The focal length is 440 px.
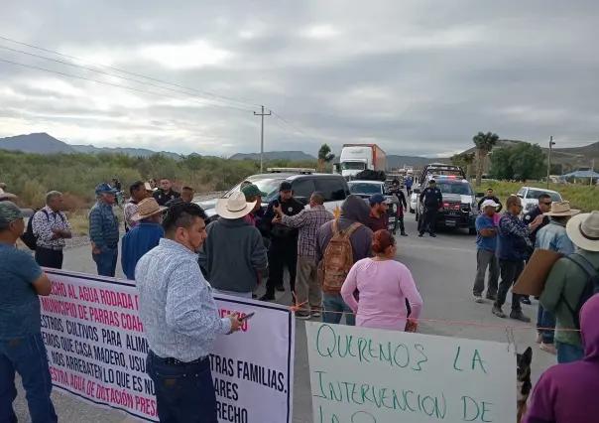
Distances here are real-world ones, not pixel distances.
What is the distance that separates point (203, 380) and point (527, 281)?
8.35 ft

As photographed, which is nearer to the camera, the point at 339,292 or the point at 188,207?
the point at 188,207

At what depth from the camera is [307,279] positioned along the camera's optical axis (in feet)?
21.0

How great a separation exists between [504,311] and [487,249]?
0.99 metres

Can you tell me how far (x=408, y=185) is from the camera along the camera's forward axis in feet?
126

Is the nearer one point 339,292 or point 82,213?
point 339,292

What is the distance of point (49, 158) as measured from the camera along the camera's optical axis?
45719 mm

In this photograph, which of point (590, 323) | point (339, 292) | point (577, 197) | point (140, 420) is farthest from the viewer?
point (577, 197)

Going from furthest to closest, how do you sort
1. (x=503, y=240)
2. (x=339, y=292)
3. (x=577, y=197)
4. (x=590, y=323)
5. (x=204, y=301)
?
(x=577, y=197)
(x=503, y=240)
(x=339, y=292)
(x=204, y=301)
(x=590, y=323)

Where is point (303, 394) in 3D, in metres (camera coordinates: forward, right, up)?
(4.17, 0.04, -1.73)

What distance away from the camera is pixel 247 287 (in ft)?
15.0

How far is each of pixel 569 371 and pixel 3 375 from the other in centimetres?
352

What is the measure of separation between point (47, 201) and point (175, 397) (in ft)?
14.0

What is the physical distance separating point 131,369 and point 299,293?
10.4 feet

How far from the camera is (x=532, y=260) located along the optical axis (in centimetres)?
342

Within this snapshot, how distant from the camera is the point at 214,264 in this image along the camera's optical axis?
4.54 meters

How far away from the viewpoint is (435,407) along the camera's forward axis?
2684mm

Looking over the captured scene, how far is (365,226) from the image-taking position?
4379 mm

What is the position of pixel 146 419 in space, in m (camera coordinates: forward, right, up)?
(3.49, -1.21, -1.64)

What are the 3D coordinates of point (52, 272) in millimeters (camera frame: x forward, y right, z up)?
(3961, -2218, -547)

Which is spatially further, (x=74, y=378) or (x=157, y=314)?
(x=74, y=378)

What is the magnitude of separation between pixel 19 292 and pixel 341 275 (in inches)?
105

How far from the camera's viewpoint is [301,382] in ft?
14.5
